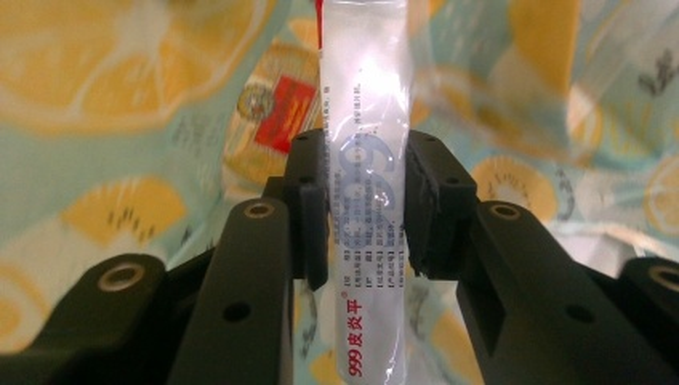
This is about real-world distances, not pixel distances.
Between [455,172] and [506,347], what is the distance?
0.126 ft

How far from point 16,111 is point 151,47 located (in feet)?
0.230

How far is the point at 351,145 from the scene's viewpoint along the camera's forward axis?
8.8 cm

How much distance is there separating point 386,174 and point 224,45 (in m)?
0.141

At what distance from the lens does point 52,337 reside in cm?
4.7

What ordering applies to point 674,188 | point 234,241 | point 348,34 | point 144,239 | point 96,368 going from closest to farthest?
point 96,368 → point 234,241 → point 348,34 → point 144,239 → point 674,188

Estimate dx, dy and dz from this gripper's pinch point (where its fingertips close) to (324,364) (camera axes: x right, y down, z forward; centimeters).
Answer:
(-1.1, 7.6, 3.6)

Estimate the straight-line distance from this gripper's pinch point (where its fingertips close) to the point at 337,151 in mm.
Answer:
21

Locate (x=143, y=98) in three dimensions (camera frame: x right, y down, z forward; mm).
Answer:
(-100, -48, 176)

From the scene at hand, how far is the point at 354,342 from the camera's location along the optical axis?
9.2 centimetres

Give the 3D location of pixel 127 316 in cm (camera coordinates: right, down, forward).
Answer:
(-3.1, 1.8, 5.1)

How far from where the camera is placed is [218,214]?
0.170 meters

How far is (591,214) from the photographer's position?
19.3cm

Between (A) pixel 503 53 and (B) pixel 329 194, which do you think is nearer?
(B) pixel 329 194

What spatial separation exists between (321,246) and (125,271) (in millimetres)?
42

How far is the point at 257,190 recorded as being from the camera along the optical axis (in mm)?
172

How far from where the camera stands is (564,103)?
0.198 meters

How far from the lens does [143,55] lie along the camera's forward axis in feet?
0.593

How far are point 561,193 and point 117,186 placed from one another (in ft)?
0.760

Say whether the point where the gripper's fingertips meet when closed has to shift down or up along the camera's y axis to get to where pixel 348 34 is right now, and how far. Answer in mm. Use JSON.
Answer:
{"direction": "up", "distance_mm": 35}

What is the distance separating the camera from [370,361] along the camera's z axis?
0.305 ft

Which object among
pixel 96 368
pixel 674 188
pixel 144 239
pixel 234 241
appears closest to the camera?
pixel 96 368

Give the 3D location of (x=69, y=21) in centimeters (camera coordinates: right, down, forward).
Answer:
(-14.0, -8.9, 17.9)

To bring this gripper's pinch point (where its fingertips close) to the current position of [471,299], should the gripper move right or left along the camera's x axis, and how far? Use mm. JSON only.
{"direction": "right", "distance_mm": 25}

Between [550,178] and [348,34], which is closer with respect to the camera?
[348,34]

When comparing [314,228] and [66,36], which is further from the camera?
[66,36]

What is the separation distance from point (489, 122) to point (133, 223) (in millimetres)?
191
